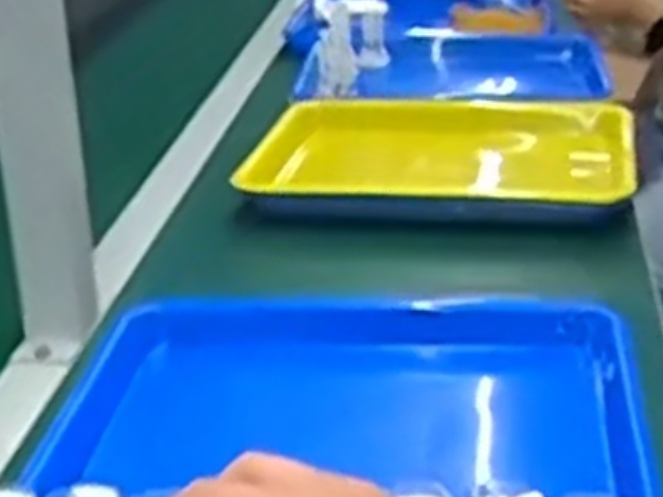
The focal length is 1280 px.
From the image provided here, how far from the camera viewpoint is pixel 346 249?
107.9 cm

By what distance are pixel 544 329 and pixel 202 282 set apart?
12.97 inches

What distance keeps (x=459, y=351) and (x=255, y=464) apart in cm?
45.8

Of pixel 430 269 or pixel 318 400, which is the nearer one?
pixel 318 400

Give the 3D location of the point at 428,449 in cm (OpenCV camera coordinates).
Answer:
(6.9, 14.0, 90.8)

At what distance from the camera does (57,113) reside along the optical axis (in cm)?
87.7

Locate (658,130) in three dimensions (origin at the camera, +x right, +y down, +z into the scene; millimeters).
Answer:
(487, -175, 1869)

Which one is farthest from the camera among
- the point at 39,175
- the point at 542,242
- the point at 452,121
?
the point at 452,121

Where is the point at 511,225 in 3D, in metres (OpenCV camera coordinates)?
(0.149, -0.018, 1.061)

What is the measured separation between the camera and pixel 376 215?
42.49 inches

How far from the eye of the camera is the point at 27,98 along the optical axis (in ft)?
2.838

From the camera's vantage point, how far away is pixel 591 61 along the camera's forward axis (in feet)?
5.062

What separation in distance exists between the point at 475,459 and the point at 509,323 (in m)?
0.103

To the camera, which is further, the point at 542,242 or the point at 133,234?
the point at 133,234

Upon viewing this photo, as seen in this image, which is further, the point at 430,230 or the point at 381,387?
the point at 430,230

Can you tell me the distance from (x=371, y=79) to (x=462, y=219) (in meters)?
0.529

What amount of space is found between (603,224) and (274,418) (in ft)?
1.097

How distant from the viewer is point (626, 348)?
30.84 inches

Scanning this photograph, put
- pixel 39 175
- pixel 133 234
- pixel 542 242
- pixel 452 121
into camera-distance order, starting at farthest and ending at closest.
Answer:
pixel 133 234 > pixel 452 121 > pixel 542 242 > pixel 39 175

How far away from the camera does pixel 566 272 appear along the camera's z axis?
104.0 cm

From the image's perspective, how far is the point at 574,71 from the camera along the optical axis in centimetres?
156.6

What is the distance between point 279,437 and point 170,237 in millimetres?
241

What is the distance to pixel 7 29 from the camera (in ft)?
2.803
